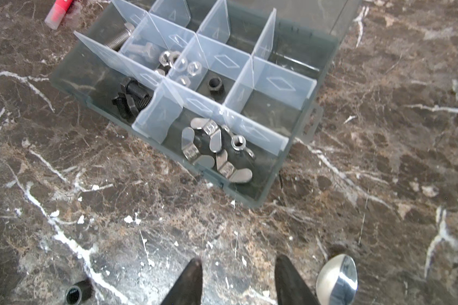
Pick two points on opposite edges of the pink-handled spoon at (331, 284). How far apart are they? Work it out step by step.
Real span ≈ 3.9 cm
Endpoints: (315, 286), (357, 282)
Apparent span = √((357 - 315)² + (286 - 282)²) = 42 px
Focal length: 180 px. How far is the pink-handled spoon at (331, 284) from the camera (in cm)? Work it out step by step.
Distance from the camera = focal length · real span / apparent span = 180 · 3.9 / 42 = 16.7 cm
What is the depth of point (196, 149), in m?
0.22
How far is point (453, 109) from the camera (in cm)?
22.0
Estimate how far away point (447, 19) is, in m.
0.25
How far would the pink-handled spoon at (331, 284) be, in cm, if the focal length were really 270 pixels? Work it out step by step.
Distance from the camera = focal length · real span / apparent span = 270 · 3.9 / 42 = 25.1 cm
